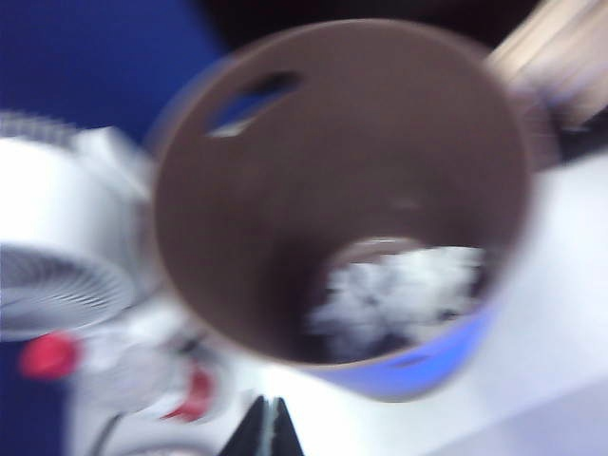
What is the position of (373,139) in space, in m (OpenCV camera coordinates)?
(0.046, -0.067, 0.321)

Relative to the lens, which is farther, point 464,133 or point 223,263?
point 223,263

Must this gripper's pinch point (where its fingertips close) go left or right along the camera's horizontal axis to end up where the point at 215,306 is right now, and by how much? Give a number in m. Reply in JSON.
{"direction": "left", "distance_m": 0.047}

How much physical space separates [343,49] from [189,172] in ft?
0.40

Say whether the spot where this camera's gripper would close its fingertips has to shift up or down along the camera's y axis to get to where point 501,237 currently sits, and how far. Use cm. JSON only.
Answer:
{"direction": "up", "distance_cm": 3.4}

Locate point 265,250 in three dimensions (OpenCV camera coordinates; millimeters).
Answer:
(-39, 18, 361)

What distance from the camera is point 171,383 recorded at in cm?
41.3

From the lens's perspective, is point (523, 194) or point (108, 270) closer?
point (523, 194)

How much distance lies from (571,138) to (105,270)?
0.47 m

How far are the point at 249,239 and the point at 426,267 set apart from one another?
0.15 m

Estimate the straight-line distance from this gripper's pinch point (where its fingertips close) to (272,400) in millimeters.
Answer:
356

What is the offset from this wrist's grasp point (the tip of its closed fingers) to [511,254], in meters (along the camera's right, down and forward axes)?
(0.093, -0.027, 0.087)

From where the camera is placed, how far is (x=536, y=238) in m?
0.43

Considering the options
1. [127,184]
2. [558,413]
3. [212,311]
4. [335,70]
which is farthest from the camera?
[127,184]

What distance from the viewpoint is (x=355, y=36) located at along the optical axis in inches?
9.87

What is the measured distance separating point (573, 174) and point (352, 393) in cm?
31.4

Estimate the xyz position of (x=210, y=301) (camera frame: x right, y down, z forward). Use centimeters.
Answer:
(-5.9, 4.2, 24.9)

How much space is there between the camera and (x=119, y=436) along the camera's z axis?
0.51 meters

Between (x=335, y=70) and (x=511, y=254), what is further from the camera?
(x=335, y=70)

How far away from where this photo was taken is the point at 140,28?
0.48 meters

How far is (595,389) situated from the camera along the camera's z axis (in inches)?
14.17

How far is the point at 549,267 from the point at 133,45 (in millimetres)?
505

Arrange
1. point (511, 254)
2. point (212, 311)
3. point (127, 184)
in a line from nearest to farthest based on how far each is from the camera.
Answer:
point (511, 254)
point (212, 311)
point (127, 184)

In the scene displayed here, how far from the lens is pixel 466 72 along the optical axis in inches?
8.84

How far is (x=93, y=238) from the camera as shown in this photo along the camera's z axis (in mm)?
383

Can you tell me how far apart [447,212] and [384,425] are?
201mm

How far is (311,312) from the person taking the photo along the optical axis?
17.00 inches
